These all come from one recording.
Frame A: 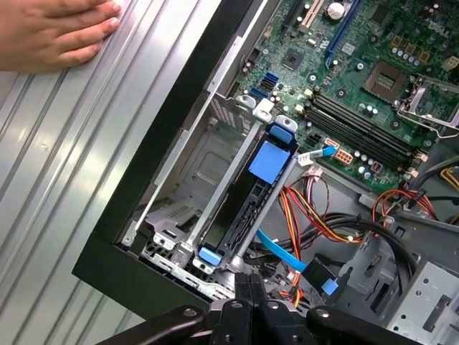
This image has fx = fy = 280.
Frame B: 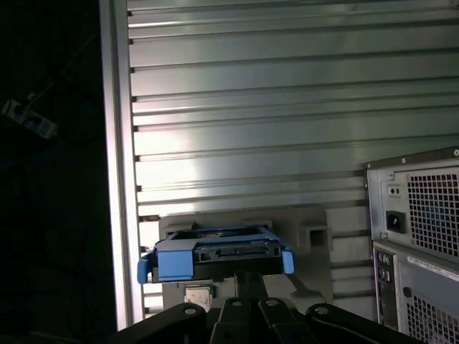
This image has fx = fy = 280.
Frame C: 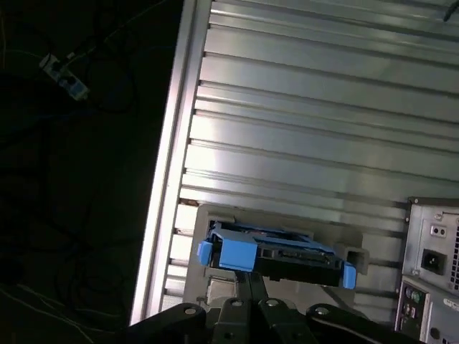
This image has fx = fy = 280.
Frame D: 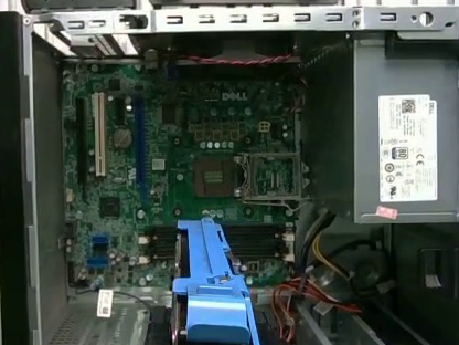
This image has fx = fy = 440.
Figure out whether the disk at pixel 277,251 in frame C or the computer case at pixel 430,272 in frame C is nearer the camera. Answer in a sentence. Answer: The disk is the nearer one.
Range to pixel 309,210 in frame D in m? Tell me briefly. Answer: 0.488 m.
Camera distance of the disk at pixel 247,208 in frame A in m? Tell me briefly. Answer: Close to 0.216 m.
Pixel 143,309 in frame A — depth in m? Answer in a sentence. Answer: It's roughly 0.202 m from the lens.
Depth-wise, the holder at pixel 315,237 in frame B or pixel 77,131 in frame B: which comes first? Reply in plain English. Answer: The holder at pixel 315,237 in frame B, by the look of it.
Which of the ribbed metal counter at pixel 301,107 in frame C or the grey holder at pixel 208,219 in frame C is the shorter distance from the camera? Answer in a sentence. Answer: Pretty sure it's the grey holder.
